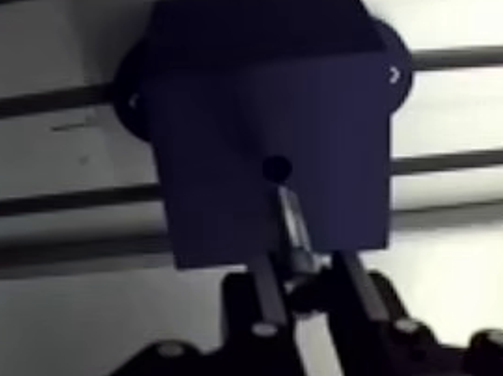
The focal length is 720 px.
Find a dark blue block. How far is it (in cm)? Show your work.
Location: (220, 95)
Endpoints: (141, 139), (395, 110)
Apparent size = √((395 - 141)² + (139 - 110)²) = 256 px
Real size ≈ 7.8 cm
Depth = focal length × real size / apparent size = 720 × 7.8 / 256 = 21.9 cm
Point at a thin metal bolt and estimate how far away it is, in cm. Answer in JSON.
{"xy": [289, 220], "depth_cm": 19.6}
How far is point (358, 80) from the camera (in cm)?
20.5
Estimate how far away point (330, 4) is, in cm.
23.3
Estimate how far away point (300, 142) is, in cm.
21.7
